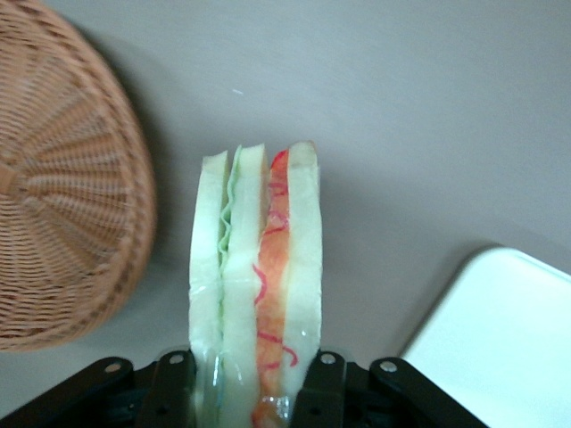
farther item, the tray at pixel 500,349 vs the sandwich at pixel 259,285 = tray
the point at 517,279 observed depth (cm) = 30.9
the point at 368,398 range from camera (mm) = 105
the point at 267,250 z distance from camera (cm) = 12.8
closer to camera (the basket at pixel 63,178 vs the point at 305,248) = point at 305,248
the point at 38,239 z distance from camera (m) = 0.307
